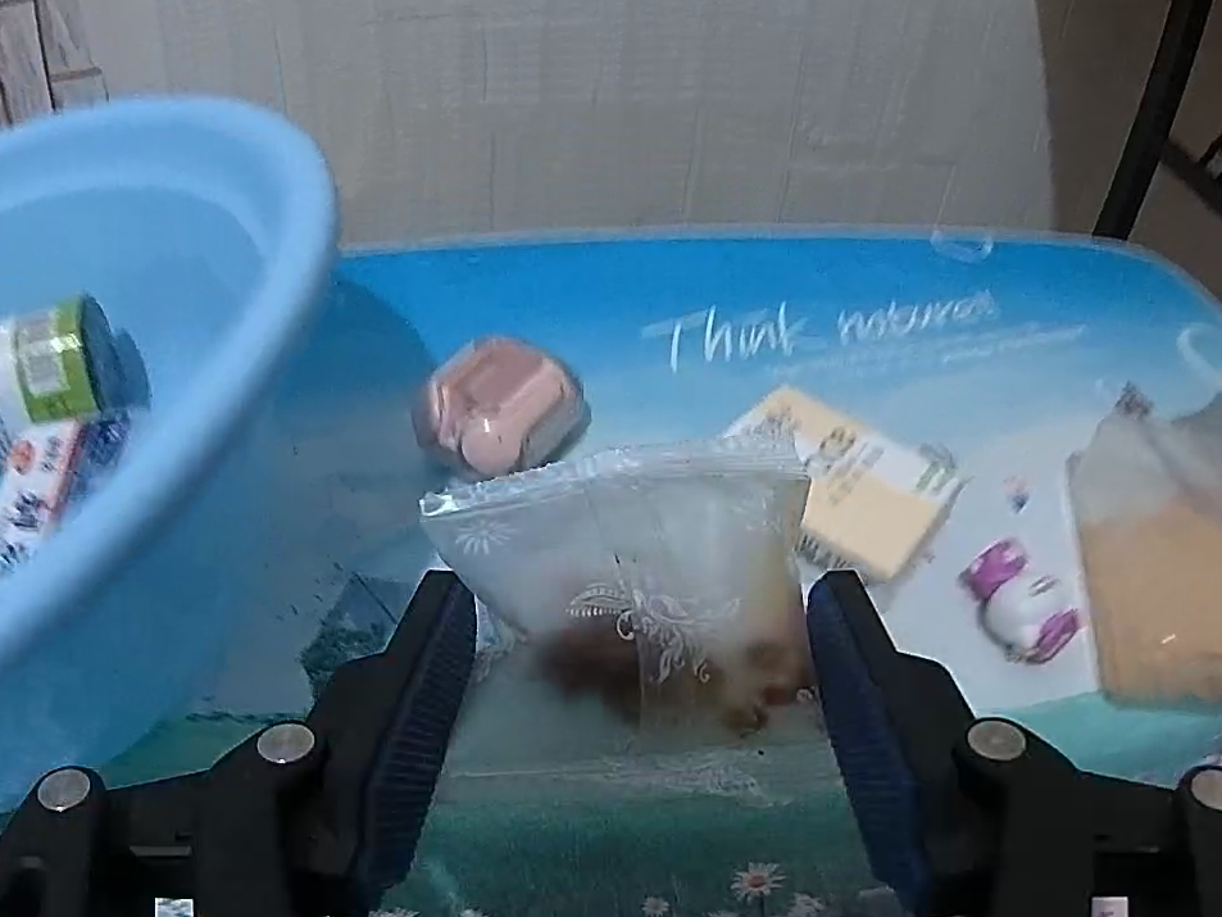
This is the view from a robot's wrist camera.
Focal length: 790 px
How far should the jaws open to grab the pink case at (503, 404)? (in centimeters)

Approximately 4.2 cm.

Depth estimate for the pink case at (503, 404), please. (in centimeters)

Approximately 21.8 cm.

